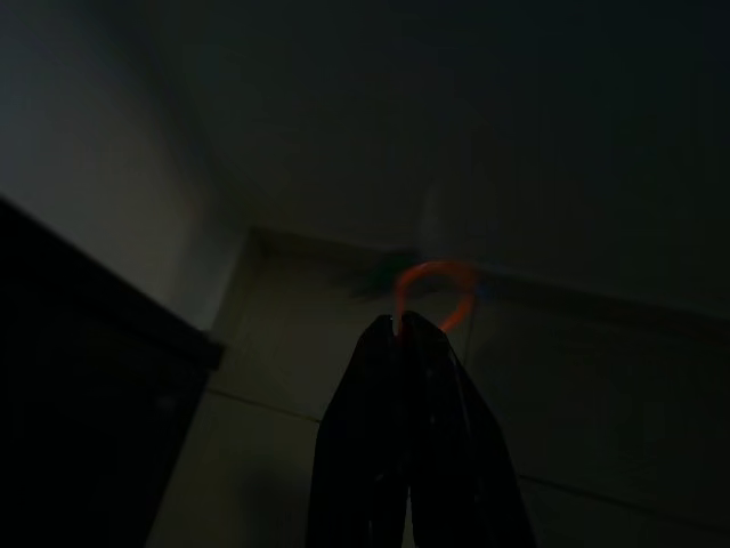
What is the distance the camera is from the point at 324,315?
0.947 meters

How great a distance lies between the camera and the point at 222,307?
2.965 ft

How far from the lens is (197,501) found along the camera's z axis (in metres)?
0.833

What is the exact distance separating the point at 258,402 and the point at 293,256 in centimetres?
30.3

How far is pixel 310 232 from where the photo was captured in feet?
2.753

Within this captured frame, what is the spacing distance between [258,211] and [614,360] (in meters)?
0.733

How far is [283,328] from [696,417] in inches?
31.67

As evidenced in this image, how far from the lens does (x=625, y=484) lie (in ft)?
2.721

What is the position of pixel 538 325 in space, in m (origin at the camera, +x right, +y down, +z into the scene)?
(0.343, 0.097, 0.901)

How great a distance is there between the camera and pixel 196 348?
0.830 m

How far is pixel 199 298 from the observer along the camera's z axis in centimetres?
84.1

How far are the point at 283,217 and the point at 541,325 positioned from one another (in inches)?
21.20

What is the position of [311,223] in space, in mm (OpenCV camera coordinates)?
(-93, -94, 812)

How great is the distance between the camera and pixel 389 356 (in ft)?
0.288

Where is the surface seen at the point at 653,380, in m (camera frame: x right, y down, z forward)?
(0.553, 0.199, 0.870)

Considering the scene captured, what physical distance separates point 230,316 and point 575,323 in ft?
2.251

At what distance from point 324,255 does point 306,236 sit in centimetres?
7.3

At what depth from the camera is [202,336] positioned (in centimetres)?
83.5
